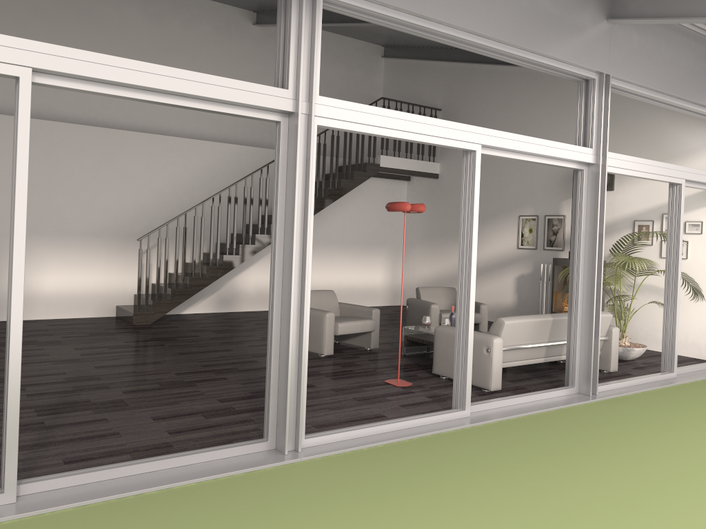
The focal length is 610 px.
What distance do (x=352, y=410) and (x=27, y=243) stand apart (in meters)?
6.44

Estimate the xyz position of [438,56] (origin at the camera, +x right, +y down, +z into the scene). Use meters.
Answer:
(1.75, -3.76, 12.47)

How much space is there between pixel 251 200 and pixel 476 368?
5385 millimetres

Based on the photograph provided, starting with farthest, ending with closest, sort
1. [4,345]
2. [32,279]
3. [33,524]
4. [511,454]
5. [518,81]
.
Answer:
[518,81], [32,279], [4,345], [511,454], [33,524]

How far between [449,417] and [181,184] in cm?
707

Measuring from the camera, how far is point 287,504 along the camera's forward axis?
324 centimetres

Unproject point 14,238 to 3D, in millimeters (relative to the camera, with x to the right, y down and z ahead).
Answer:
(-1692, -11, 3050)

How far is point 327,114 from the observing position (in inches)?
160

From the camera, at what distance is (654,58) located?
6.22 m

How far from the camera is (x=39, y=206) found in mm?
9158

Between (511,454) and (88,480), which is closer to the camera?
(88,480)

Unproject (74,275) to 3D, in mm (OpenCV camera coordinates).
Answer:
(-4315, 531, 9454)

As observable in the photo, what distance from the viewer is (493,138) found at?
499 cm

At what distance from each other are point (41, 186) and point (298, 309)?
6.85 metres

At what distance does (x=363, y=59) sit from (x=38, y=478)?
11.9 m

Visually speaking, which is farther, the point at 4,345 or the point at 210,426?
the point at 4,345

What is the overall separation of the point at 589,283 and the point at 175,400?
3913 mm

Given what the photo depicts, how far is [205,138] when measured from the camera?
38.2ft

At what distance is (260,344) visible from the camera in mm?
7901

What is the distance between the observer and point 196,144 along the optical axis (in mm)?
10512

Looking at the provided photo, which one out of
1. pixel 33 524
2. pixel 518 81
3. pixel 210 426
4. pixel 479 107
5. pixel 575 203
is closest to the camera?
pixel 33 524

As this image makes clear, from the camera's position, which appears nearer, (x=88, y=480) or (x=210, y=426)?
(x=88, y=480)

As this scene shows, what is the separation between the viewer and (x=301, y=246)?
13.1ft
